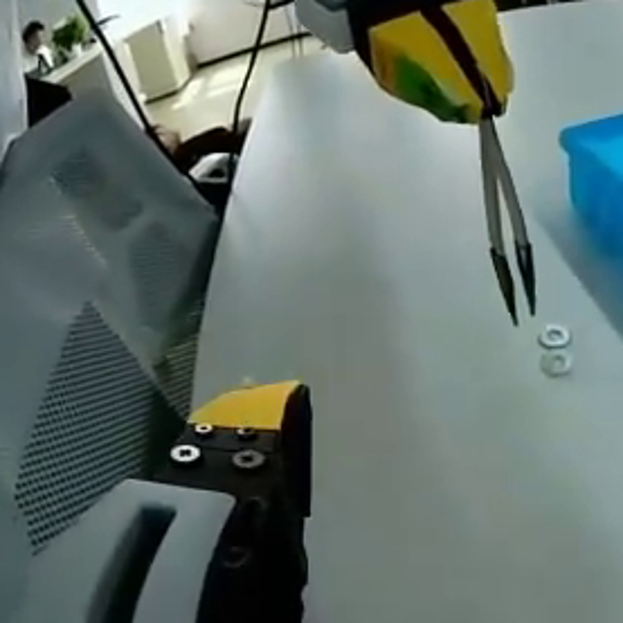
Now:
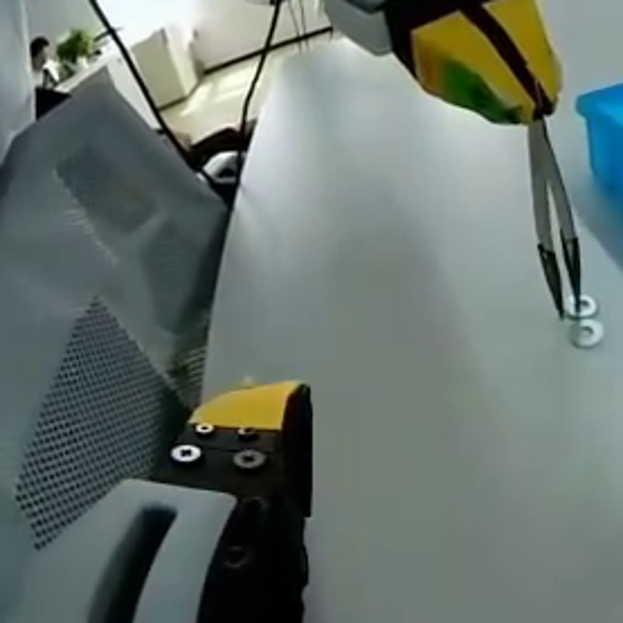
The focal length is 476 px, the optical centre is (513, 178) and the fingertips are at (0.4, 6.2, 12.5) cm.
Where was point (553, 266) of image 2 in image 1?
[505, 271]
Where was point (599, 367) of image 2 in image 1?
[569, 396]
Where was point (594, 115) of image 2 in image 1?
[577, 149]
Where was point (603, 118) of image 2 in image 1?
[586, 152]
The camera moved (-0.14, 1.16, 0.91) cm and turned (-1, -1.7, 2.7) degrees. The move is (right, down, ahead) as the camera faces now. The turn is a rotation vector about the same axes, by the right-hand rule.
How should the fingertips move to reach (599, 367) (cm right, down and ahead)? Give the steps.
Same point in image 1: (569, 396)
Lens distortion: too large to triangulate
Depth ~ 18.8 cm
Right of the camera ~ 3.6 cm
Down from the camera ~ 8.0 cm
Offset = (right, down, depth) - fingertips = (3.6, 8.0, 18.8) - (0.4, 6.2, 12.5) = (3.2, 1.8, 6.3) cm
Would closing now pinch that exact spot? no
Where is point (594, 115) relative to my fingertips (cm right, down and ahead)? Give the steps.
Same point in image 1: (577, 149)
Lens distortion: small
Corrected for the turn = (577, 149) rotated by (1, 1.7, -2.7) degrees = (590, 137)
Parallax in y = 137 - 115 = 22 px
Pixels from centre = 137 - 178 = -41 px
Depth = (focal length * move down - pixels from centre * move ahead) / parallax = (476 * 1.16 - (-41) * 0.91) / 22 = (552.16 - (-37.31)) / 22 = 589.47 / 22 = 26.8 cm
Right of the camera = (x - centre x) * depth / focal length = (594 - 513) * 26.8 / 476 = 4.6 cm
Down from the camera = (y - centre y) * depth / focal length = (115 - 178) * 26.8 / 476 = -3.5 cm
Offset = (right, down, depth) - fingertips = (4.6, -3.5, 26.8) - (0.4, 6.2, 12.5) = (4.2, -9.7, 14.3) cm
Would closing now pinch that exact spot? no
